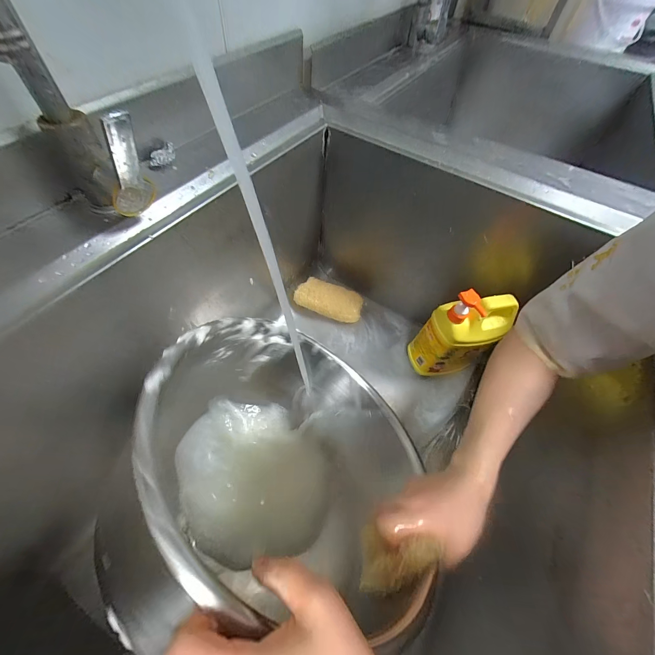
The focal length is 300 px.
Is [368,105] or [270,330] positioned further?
[368,105]

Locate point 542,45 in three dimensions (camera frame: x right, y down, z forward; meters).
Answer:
(0.726, -0.952, 1.010)

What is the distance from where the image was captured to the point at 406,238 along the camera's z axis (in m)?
0.65

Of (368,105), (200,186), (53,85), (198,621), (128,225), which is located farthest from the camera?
(368,105)

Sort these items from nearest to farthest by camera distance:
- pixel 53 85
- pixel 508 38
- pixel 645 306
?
pixel 645 306, pixel 53 85, pixel 508 38

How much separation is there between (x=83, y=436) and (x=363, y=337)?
0.56 m

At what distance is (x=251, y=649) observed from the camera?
0.16m

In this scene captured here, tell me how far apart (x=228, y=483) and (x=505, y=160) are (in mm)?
711

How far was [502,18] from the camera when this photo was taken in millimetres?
971

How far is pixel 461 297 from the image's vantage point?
1.668ft

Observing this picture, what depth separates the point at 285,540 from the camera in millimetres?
484

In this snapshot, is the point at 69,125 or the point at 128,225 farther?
the point at 128,225

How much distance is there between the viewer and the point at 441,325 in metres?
0.56

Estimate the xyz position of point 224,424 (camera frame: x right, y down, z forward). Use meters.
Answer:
(-0.181, 0.171, 0.524)

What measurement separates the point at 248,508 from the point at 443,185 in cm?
64.4

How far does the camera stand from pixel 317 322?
2.509 feet

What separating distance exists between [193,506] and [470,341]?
1.797 ft

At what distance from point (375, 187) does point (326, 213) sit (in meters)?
0.15

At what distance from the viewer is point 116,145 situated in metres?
0.26

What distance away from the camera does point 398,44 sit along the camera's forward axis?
795 millimetres

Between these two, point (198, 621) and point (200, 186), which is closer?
point (198, 621)

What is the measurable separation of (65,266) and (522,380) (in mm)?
519

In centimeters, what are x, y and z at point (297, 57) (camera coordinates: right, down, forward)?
(-5.6, -49.5, 55.0)
